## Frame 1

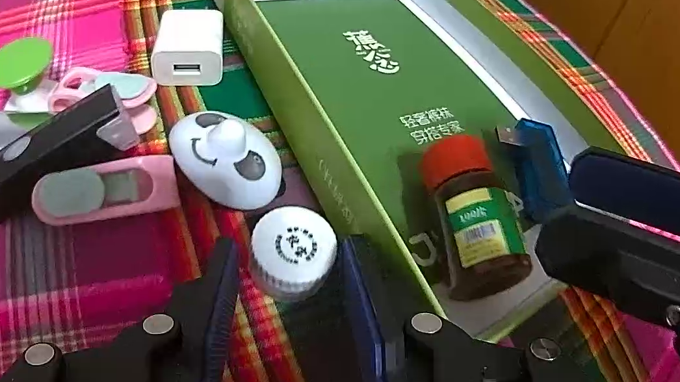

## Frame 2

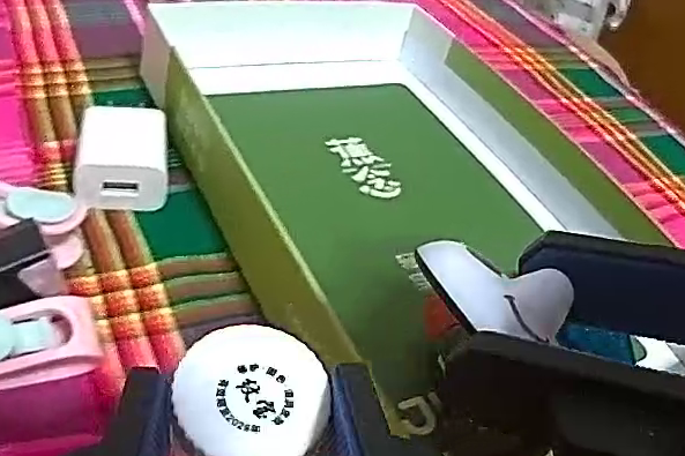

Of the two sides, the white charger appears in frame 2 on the left.
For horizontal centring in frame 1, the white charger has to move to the right.
